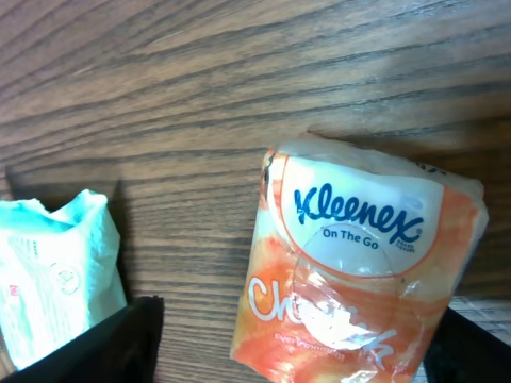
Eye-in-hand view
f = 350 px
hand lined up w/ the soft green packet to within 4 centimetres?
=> Nope
